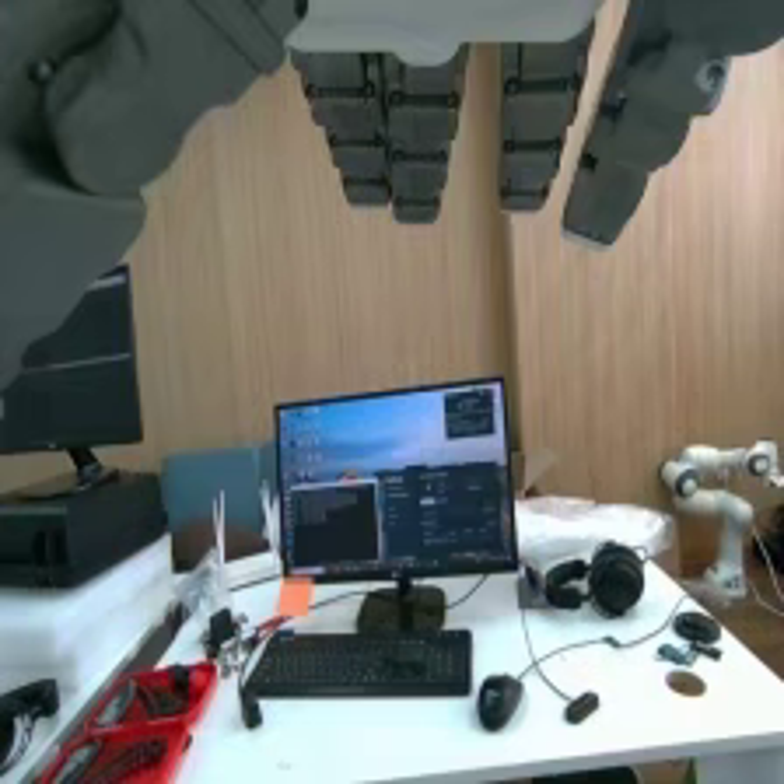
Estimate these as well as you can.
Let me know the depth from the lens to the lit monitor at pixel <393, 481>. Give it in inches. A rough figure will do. Its depth is about 42 in.
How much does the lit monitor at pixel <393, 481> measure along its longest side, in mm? It measures roughly 526 mm.
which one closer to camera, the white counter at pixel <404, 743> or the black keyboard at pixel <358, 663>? The white counter is closer to the camera.
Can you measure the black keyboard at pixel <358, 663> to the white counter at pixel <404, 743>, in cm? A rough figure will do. Best guess: 20 cm.
